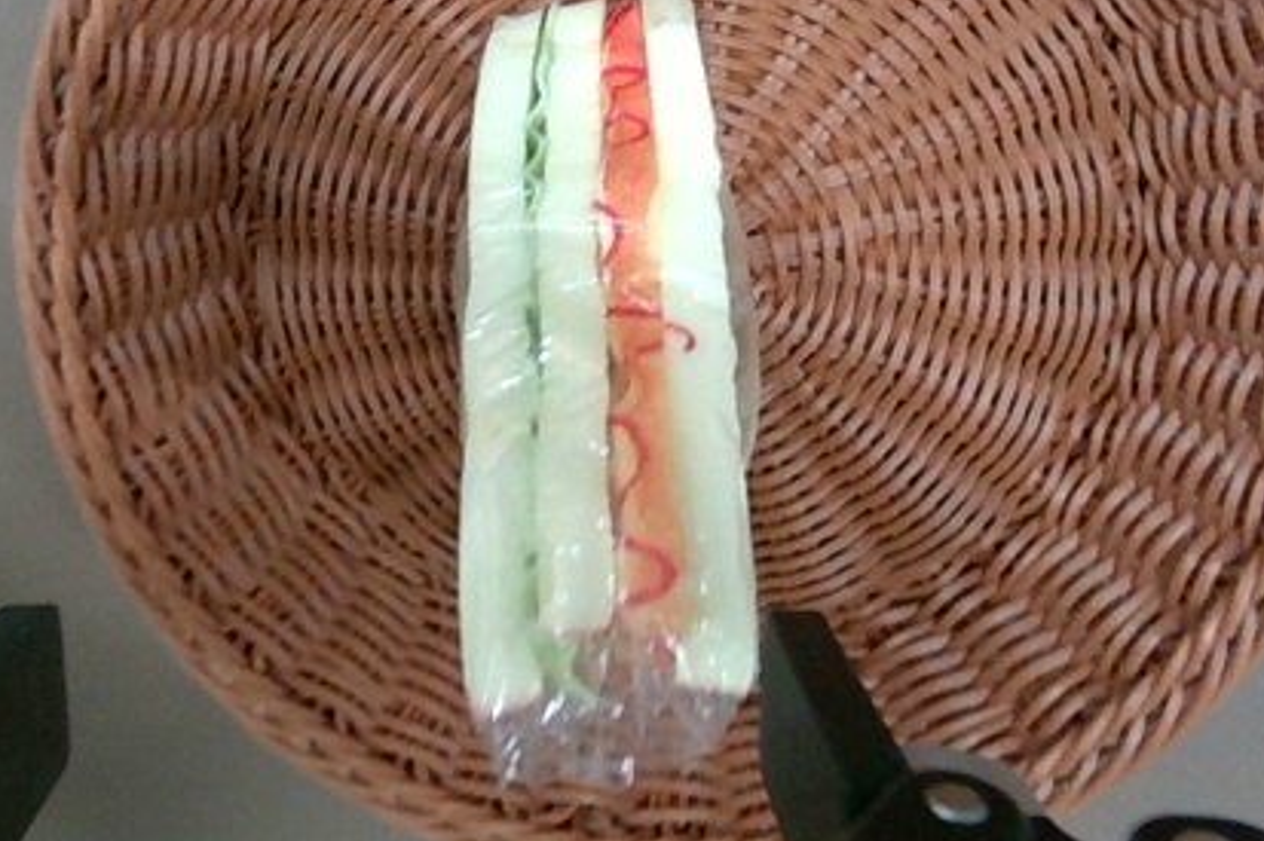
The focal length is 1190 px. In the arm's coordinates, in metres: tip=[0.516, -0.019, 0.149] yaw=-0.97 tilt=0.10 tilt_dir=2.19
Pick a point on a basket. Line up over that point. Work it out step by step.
Basket: at (1054, 111)
Spot straight below the gripper: (460, 515)
Offset right in the picture ≈ 0.127 m
Offset up in the picture ≈ 0.063 m
Picture right, in the arm's axes = (cos(yaw), sin(yaw)) = (cos(-0.97), sin(-0.97)) = (0.565, -0.825)
Picture up, in the arm's axes = (-sin(yaw), cos(yaw)) = (0.825, 0.565)
Move = offset right × picture right + offset up × picture up = 0.127 × (0.565, -0.825) + 0.063 × (0.825, 0.565) = (0.124, -0.069) m
Goal = tip + move = (0.516, -0.019) + (0.124, -0.069) = (0.640, -0.088) m
Distance to move = √(0.124² + (-0.069)²) = 0.142 m
Lined up before moving (within 0.02 m)? 0.142 ≥ 0.02, so no
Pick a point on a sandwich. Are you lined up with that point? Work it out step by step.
Sandwich: at (610, 386)
Spot straight below the gripper: (460, 515)
Offset right in the picture ≈ 0.026 m
Offset up in the picture ≈ 0.020 m
Picture right, in the arm's axes = (cos(yaw), sin(yaw)) = (cos(-0.97), sin(-0.97)) = (0.565, -0.825)
Picture up, in the arm's axes = (-sin(yaw), cos(yaw)) = (0.825, 0.565)
Move = offset right × picture right + offset up × picture up = 0.026 × (0.565, -0.825) + 0.020 × (0.825, 0.565) = (0.031, -0.010) m
Goal = tip + move = (0.516, -0.019) + (0.031, -0.010) = (0.547, -0.029) m
Distance to move = √(0.031² + (-0.010)²) = 0.033 m
Lined up (within 0.02 m)? 0.033 ≥ 0.02, so no
